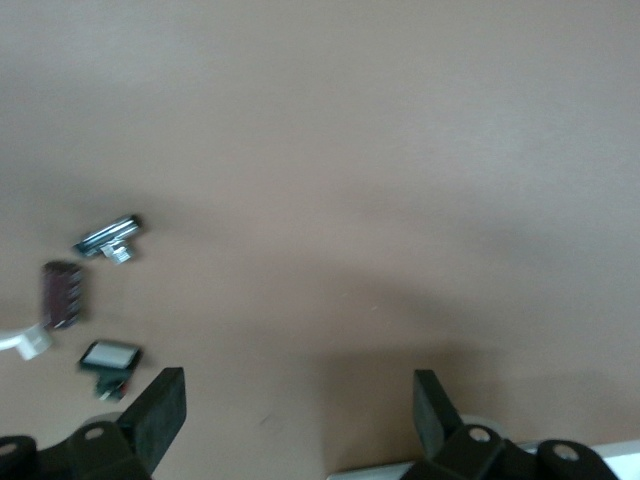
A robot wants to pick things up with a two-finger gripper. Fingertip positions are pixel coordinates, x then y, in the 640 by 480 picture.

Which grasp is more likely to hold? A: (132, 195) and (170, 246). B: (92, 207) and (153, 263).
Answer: B

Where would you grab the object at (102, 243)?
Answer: [[98, 216], [136, 265]]

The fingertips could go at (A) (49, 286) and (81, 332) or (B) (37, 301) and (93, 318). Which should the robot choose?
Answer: B

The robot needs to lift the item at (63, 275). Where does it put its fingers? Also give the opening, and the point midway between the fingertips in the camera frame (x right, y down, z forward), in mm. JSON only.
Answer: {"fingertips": [[40, 288], [91, 295]], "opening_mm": 47, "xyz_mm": [-251, 47, 375]}

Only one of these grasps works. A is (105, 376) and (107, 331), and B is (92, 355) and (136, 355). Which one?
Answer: A

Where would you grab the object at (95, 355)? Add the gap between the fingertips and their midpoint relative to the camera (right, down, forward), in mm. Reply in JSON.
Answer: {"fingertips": [[79, 351], [149, 356]], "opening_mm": 69, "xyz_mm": [-215, 113, 397]}

